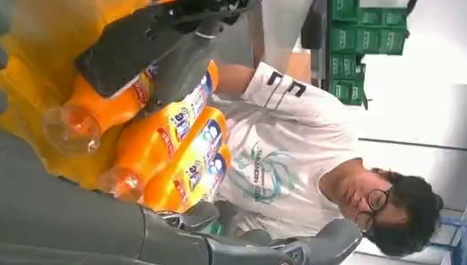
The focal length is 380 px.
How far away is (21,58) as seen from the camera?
40.6 centimetres

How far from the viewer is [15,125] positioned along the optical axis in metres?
0.401

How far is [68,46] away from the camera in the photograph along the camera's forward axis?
18.14 inches

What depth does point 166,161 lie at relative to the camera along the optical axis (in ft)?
1.844
